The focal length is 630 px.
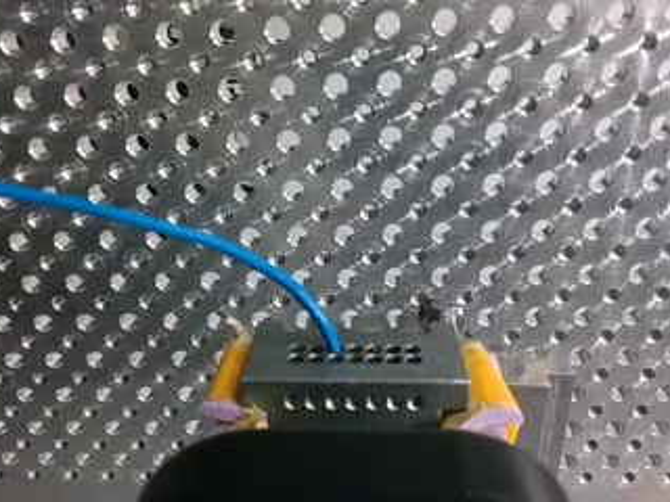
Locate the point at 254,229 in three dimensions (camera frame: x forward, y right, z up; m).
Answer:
(0.264, -0.034, 0.009)

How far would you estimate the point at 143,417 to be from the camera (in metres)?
0.309

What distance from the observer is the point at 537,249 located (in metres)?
0.257

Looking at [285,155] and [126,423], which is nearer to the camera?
[285,155]

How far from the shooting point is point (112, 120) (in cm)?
25.4

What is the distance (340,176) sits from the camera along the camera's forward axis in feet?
0.826

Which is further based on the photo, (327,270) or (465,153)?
(327,270)

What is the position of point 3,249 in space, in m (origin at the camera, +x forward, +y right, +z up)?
(0.278, -0.144, 0.000)

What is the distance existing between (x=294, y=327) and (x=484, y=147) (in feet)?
0.370

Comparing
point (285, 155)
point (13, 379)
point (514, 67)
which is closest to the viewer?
point (514, 67)

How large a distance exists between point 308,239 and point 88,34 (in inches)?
4.43

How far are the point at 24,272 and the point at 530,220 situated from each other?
218mm

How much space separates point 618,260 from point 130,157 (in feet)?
0.660

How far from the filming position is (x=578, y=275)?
26.0cm

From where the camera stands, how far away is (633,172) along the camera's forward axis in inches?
9.47

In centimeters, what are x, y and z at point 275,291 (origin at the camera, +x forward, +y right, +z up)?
(27.5, -2.6, -1.8)

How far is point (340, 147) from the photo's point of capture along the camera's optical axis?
0.811 feet

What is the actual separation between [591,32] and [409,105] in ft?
0.222

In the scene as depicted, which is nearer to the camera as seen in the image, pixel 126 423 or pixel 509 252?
pixel 509 252

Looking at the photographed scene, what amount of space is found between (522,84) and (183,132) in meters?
0.130

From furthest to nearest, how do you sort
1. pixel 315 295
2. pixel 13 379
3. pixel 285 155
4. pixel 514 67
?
pixel 13 379
pixel 315 295
pixel 285 155
pixel 514 67

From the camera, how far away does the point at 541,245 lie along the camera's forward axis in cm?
25.6

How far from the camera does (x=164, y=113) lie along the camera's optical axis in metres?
0.248
